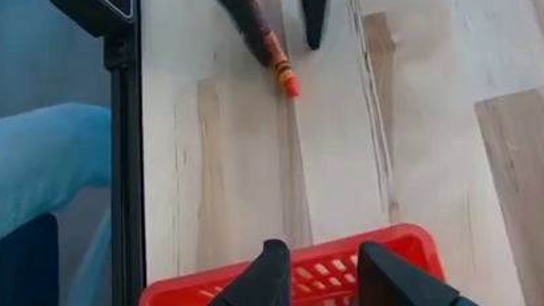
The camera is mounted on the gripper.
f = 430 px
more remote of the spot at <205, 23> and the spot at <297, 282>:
spot at <205, 23>
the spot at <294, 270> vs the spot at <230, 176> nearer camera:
spot at <294, 270>
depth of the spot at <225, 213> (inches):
9.1
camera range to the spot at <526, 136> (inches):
7.7
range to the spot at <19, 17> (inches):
64.9
